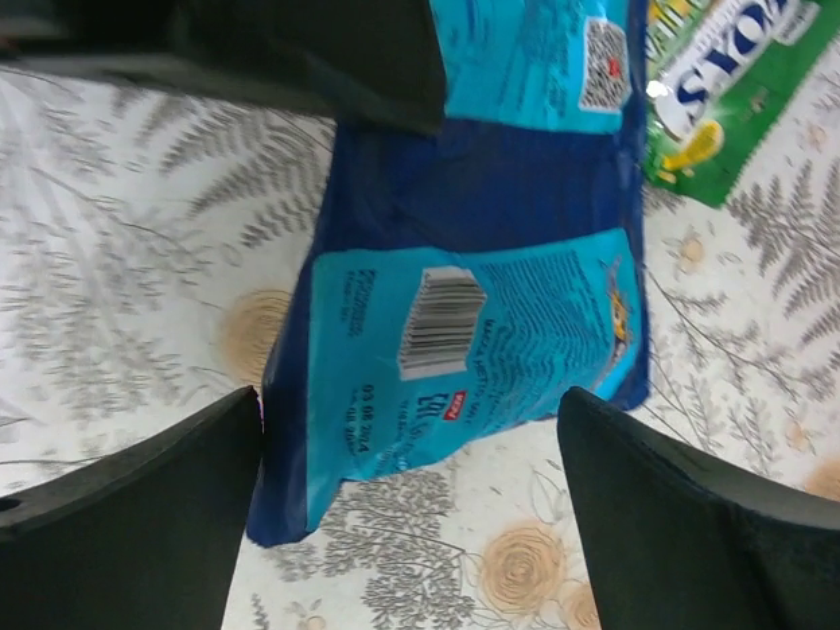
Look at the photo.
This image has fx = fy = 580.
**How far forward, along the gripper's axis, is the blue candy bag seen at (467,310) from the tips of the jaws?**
Around 1.3 centimetres

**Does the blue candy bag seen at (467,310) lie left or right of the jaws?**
Right

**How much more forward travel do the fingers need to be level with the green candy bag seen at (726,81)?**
Around 15.4 centimetres

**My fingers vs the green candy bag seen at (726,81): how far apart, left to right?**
Right: 13.3 centimetres

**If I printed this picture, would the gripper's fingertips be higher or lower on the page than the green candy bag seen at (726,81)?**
Lower

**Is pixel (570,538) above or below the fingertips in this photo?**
Below

